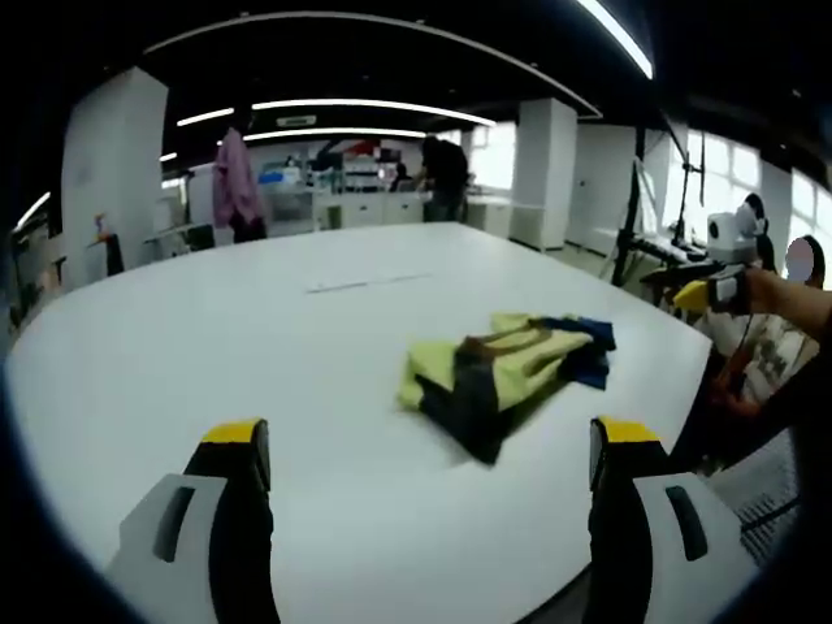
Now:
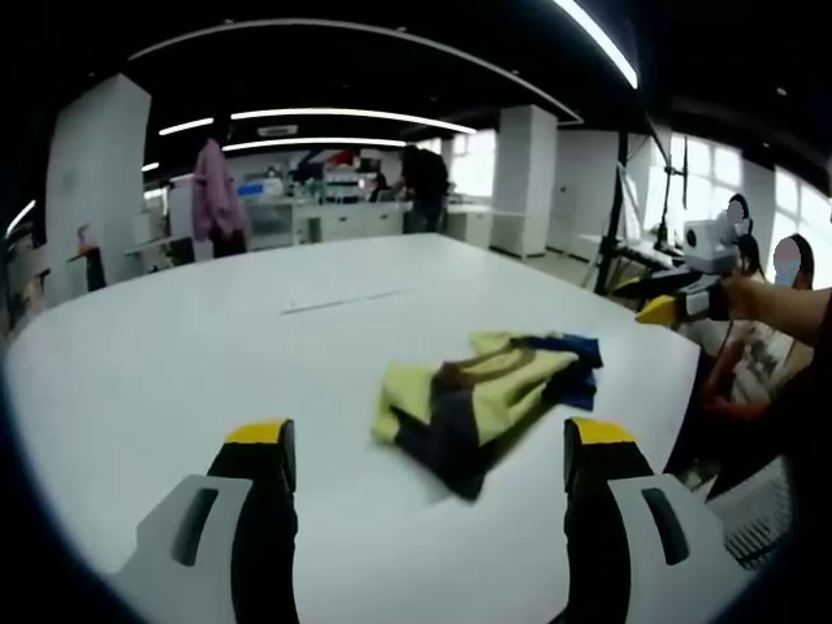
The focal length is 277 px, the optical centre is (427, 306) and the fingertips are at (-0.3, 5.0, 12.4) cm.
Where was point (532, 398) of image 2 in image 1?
[548, 372]
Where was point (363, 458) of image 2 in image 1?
[386, 423]
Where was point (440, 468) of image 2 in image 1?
[460, 433]
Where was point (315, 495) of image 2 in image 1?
[337, 459]
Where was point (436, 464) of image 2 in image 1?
[456, 430]
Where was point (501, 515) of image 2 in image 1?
[519, 480]
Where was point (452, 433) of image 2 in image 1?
[472, 401]
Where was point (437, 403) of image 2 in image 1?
[459, 373]
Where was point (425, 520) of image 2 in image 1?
[445, 482]
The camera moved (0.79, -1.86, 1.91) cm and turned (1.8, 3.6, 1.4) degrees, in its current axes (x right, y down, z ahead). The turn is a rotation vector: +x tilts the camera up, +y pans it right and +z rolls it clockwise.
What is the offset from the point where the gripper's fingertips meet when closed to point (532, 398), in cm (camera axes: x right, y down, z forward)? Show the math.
Same point in image 1: (548, 372)
Lens distortion: too large to triangulate
Estimated depth ≈ 25.9 cm
Right of the camera ≈ 10.8 cm
Down from the camera ≈ 9.4 cm
Offset = (right, down, depth) - fingertips = (10.8, 9.4, 25.9) - (-0.3, 5.0, 12.4) = (11.1, 4.4, 13.5) cm
Between the fingers? no
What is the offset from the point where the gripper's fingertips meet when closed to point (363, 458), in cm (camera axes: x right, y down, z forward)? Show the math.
Same point in image 1: (386, 423)
Lens distortion: too large to triangulate
Estimated depth ≈ 22.4 cm
Right of the camera ≈ -6.0 cm
Down from the camera ≈ 14.0 cm
Offset = (right, down, depth) - fingertips = (-6.0, 14.0, 22.4) - (-0.3, 5.0, 12.4) = (-5.7, 9.0, 10.0) cm
Between the fingers? no
